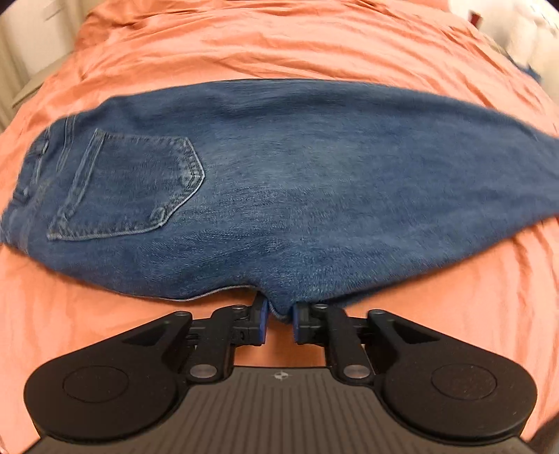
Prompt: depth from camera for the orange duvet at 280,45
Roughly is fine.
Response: 0.37 m

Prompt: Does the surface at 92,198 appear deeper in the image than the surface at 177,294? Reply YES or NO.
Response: YES

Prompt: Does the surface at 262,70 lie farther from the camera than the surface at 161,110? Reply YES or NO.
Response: YES

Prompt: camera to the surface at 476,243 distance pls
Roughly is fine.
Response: 0.18 m

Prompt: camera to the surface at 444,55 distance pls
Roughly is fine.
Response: 0.40 m

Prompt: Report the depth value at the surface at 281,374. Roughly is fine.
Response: 0.06 m

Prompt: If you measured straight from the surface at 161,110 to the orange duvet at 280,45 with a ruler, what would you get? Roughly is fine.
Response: 0.27 m

